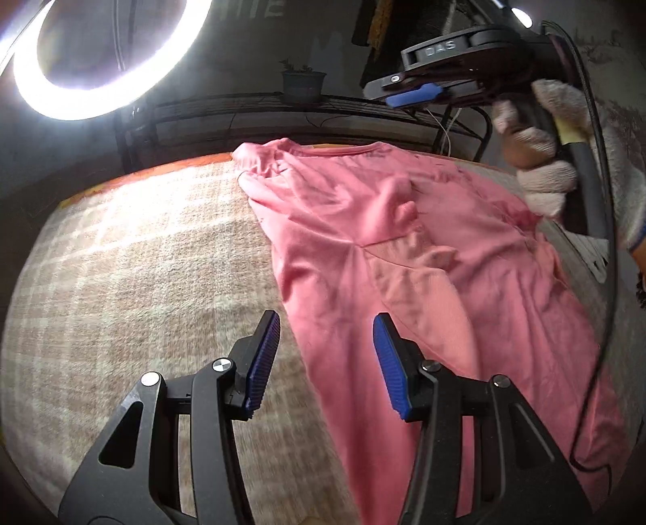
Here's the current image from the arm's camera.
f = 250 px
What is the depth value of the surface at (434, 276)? 0.167 m
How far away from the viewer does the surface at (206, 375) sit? 0.068 m
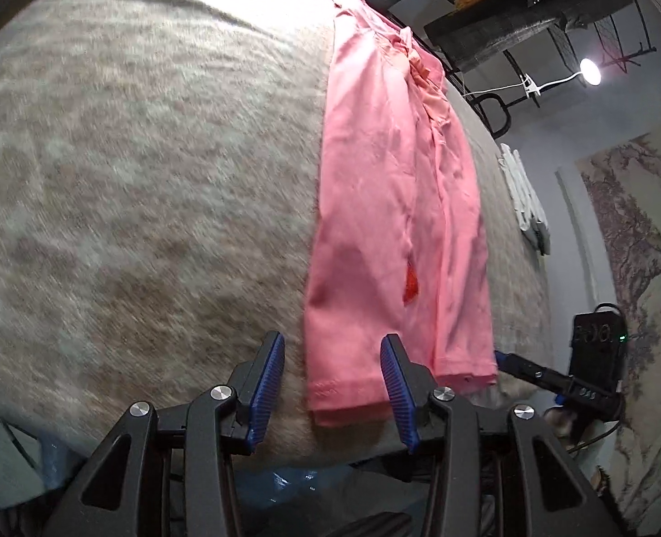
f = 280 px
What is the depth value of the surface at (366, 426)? 0.142 m
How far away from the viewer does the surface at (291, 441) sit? 0.114 m
